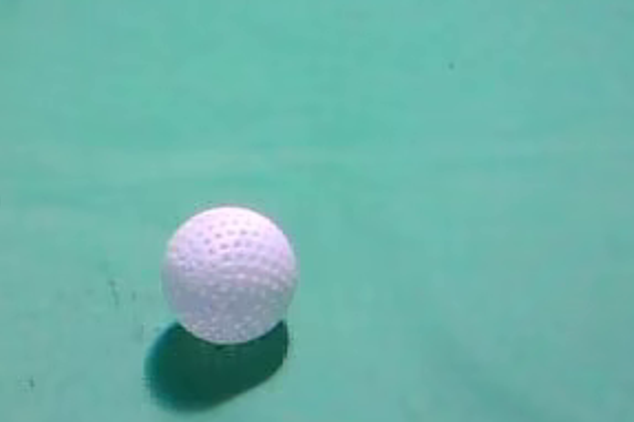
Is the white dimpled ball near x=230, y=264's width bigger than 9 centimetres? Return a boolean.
false
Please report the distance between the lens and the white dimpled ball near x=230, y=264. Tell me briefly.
The camera is separated from the white dimpled ball near x=230, y=264 by 30.1 centimetres.
